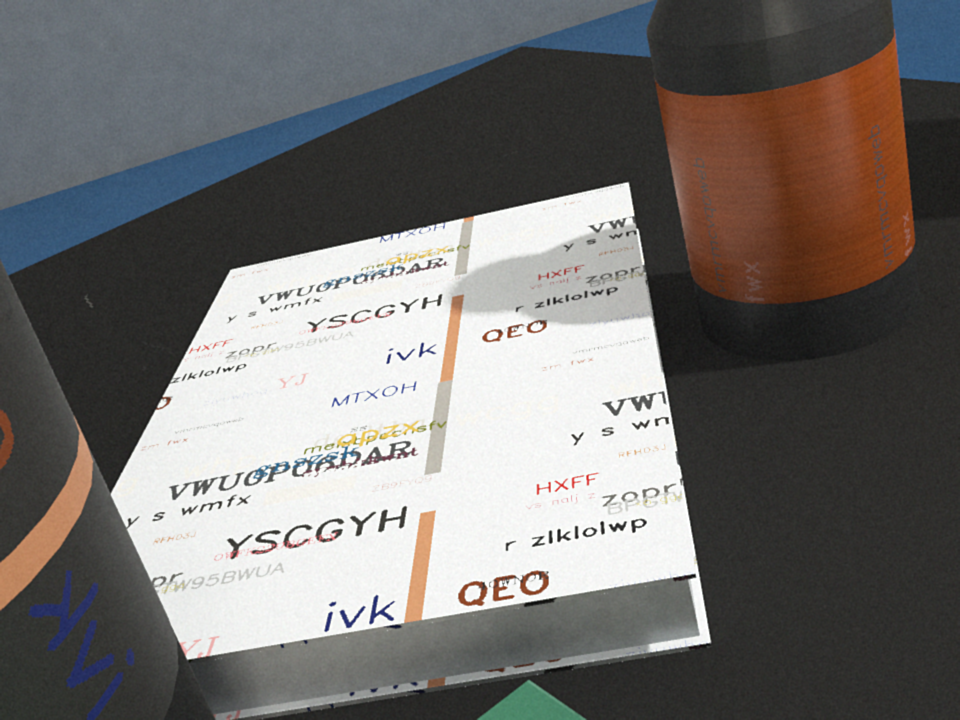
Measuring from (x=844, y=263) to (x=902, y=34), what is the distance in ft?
9.115

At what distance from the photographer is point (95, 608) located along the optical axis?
15.4cm

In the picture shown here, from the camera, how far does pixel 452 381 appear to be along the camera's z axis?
0.924 feet

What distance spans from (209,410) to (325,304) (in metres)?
0.053

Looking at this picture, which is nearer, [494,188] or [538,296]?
[538,296]

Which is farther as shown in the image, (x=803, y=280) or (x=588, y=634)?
(x=803, y=280)

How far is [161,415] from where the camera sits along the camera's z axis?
30.4cm

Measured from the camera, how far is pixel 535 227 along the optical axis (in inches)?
13.77

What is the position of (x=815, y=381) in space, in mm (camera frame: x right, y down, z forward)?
(74, 5, 274)

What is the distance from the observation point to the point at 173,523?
0.258 m

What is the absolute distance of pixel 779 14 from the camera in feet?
0.814

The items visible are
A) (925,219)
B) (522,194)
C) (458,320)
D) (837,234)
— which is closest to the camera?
(837,234)

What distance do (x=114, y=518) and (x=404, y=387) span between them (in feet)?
0.402

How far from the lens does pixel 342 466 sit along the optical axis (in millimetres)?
261

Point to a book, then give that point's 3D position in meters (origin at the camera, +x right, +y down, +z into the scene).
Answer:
(421, 467), at (-0.012, 0.022, 0.253)

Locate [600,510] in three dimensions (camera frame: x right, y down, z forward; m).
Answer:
(0.022, 0.027, 0.224)

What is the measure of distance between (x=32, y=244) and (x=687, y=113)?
9.973ft

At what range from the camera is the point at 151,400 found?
352mm
